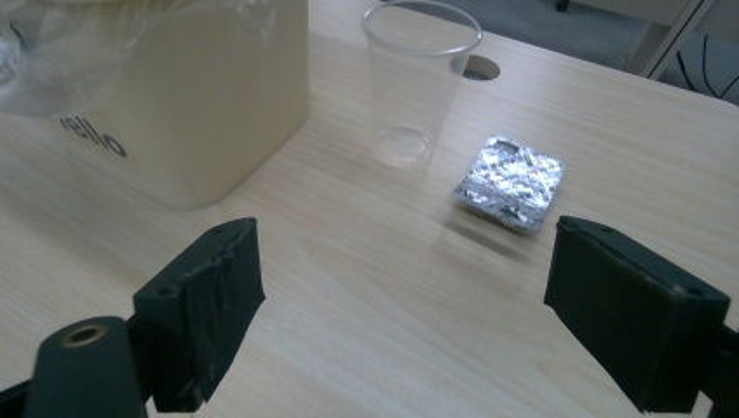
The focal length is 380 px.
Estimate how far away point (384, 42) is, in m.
0.21
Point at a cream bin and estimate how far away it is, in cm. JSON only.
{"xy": [175, 105], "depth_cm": 18.6}
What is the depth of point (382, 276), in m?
0.22
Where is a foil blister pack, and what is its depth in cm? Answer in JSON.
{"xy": [509, 182], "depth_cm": 26.2}
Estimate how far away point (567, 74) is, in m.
0.38
